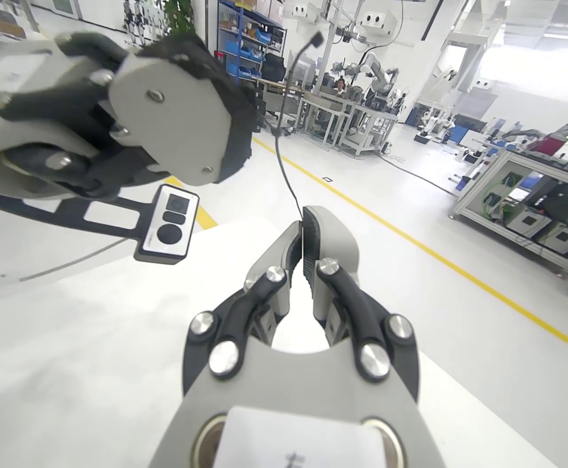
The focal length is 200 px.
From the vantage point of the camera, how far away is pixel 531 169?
2119 millimetres

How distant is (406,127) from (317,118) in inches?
155.51

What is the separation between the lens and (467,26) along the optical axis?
15.520 feet

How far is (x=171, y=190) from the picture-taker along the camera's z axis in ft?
0.594

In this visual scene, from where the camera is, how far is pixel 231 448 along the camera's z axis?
40 millimetres

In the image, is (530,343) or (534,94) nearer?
(530,343)

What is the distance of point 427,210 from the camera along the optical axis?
2610 millimetres

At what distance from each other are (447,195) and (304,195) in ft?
9.010

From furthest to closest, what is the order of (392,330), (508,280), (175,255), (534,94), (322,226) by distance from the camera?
(534,94), (508,280), (175,255), (322,226), (392,330)

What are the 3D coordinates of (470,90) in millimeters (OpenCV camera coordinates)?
(4555, -3459, 5334)

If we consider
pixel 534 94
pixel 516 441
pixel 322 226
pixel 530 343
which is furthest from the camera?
pixel 534 94

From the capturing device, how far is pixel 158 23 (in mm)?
4511

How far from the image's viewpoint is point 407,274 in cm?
152.2

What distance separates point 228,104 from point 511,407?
5.484 ft

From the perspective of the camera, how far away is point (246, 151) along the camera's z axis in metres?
0.107

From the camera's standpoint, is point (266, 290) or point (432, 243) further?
point (432, 243)

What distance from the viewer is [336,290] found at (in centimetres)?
7.8

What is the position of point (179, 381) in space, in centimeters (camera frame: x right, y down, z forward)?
(-14.8, 19.9, 24.2)

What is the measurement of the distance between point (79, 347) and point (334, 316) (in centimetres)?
34.3

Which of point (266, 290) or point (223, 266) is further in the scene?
point (223, 266)

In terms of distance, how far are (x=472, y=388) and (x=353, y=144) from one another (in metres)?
3.559

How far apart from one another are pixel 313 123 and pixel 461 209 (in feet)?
9.871

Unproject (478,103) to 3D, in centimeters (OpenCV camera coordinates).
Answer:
(470.4, -307.0, 526.1)
